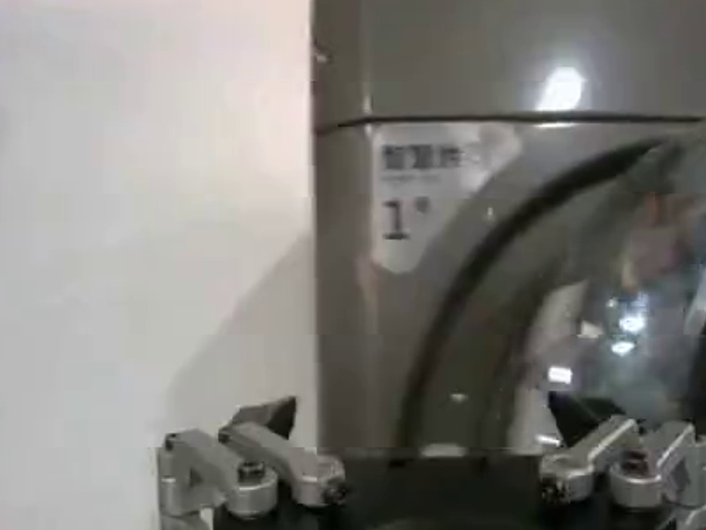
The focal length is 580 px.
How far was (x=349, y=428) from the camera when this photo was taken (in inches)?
19.50

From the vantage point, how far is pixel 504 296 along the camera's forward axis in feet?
1.665

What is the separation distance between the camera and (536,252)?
0.510 meters

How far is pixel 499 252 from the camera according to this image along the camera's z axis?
1.656 feet

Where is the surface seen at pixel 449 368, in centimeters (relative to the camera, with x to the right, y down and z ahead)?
(8.5, 9.1, 50.1)

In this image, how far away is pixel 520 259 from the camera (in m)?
0.510

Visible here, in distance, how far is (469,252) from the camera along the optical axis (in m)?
0.500

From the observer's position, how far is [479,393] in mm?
499

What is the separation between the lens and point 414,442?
0.491 meters

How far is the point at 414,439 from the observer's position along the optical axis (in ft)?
1.611

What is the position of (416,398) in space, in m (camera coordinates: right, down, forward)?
(0.055, 0.114, 0.490)
